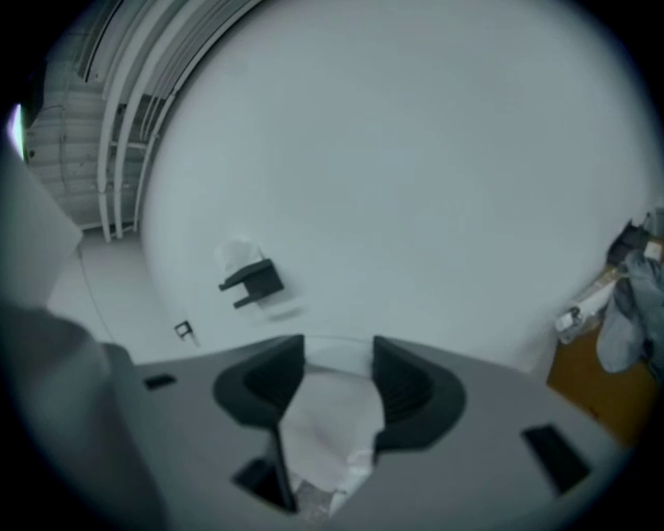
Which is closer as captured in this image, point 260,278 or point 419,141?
point 419,141

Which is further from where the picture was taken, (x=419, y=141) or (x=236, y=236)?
(x=236, y=236)

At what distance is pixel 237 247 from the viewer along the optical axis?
1.309ft

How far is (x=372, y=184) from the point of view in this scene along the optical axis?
0.969 ft

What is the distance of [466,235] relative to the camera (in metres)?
0.25

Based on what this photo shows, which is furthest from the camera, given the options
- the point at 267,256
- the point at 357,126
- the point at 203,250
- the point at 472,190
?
the point at 203,250

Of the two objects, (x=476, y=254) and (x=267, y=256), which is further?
(x=267, y=256)

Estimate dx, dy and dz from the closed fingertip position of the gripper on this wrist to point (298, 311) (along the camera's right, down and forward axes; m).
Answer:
(-0.101, 0.096, 0.326)

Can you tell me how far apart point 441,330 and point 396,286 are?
0.16 metres

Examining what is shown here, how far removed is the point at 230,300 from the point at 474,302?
0.78 m

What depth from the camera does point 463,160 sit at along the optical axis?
22.3cm

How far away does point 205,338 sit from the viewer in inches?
31.22

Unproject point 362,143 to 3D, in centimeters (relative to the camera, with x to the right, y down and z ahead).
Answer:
(5.7, -24.7, 28.2)

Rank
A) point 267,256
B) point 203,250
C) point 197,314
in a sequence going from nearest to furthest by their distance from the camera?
point 267,256, point 203,250, point 197,314

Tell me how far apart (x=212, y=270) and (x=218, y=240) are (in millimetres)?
155

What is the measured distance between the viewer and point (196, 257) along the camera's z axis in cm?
59.6

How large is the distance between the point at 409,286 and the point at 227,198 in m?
0.60

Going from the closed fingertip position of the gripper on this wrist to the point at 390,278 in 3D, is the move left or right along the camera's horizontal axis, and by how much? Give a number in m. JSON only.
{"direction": "right", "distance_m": 0.126}

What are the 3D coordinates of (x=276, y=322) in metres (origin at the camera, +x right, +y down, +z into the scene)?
(-0.195, 0.204, 0.477)

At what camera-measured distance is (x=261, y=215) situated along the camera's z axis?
0.41m

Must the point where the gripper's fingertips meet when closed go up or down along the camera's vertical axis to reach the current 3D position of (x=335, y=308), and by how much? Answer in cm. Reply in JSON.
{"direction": "down", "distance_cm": 7.0}

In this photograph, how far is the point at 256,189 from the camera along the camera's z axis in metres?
0.39

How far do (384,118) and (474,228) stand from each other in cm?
29.2

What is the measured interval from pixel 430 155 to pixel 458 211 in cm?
12.3

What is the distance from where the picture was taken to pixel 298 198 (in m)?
0.36

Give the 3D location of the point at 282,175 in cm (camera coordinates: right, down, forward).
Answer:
(-13.5, -21.6, 35.8)

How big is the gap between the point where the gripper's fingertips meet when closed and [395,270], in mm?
252
